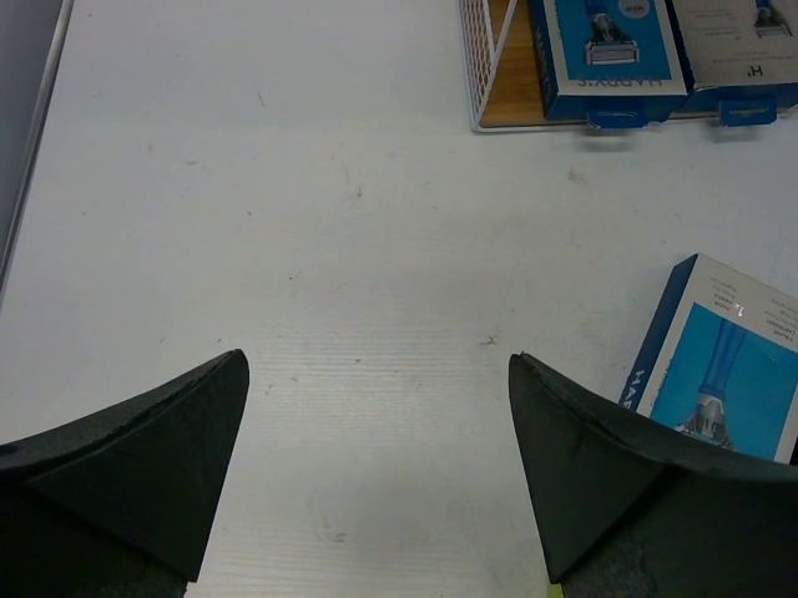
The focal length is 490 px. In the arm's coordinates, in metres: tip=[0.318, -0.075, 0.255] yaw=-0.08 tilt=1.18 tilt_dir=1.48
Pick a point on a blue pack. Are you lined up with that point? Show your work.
Blue pack: at (607, 55)
Spot straight below the gripper: (383, 417)
Gap right in the picture ≈ 0.187 m
Gap up in the picture ≈ 0.300 m
Picture right, in the arm's axes = (cos(yaw), sin(yaw)) = (cos(-0.08), sin(-0.08)) = (0.997, -0.080)
Picture up, in the arm's axes = (-sin(yaw), cos(yaw)) = (0.080, 0.997)
Move = gap right × picture right + gap up × picture up = 0.187 × (0.997, -0.080) + 0.300 × (0.080, 0.997) = (0.210, 0.284) m
Target = tip + move = (0.318, -0.075) + (0.210, 0.284) = (0.528, 0.209) m
Distance to move = √(0.210² + 0.284²) = 0.353 m
Lined up (within 0.02 m)? 0.353 ≥ 0.02, so no
